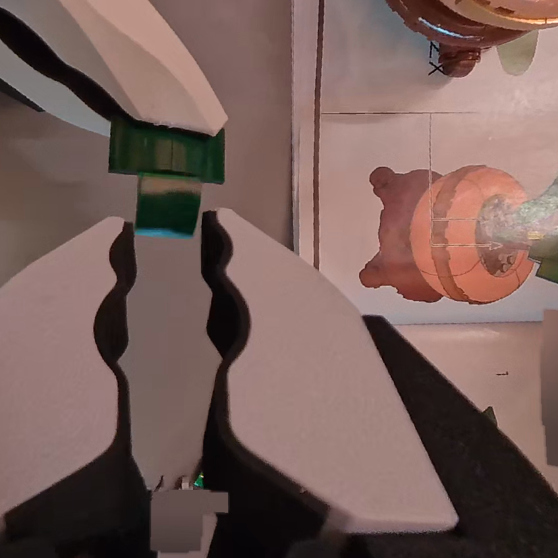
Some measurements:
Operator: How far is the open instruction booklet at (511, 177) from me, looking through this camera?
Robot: 24.5 cm.
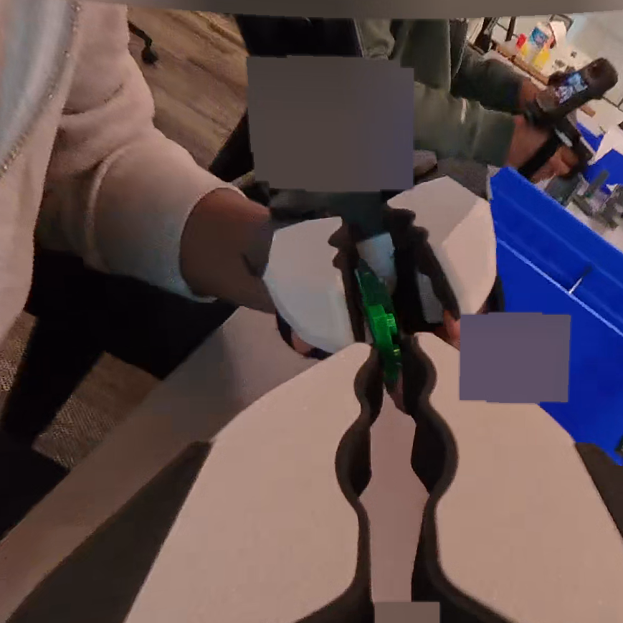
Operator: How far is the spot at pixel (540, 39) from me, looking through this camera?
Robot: 373.8 cm.
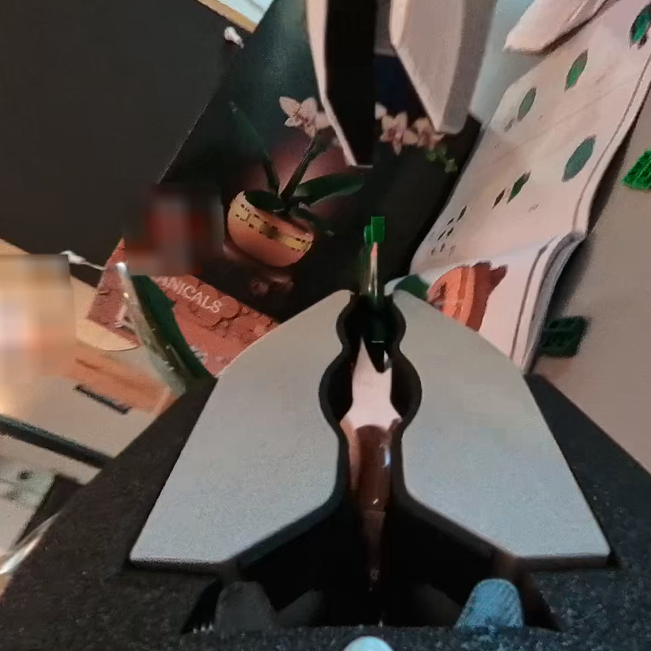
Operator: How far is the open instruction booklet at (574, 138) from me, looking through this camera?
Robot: 25.8 cm.
